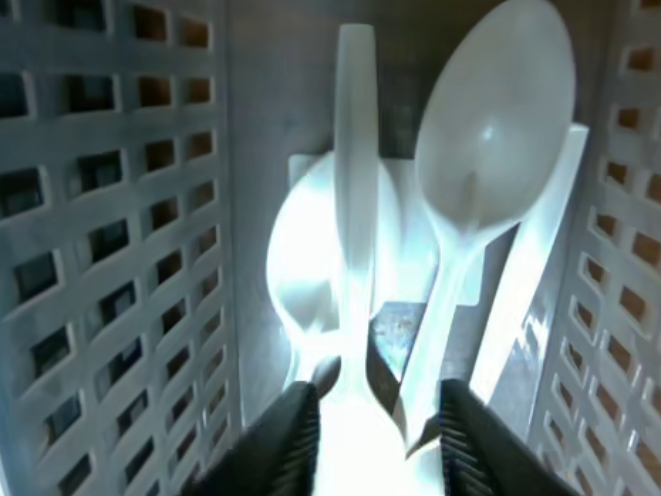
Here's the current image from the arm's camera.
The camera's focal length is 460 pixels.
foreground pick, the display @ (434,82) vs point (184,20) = no display in view
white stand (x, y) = not in this picture
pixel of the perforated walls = (77,208)
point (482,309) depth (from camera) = 143 millimeters
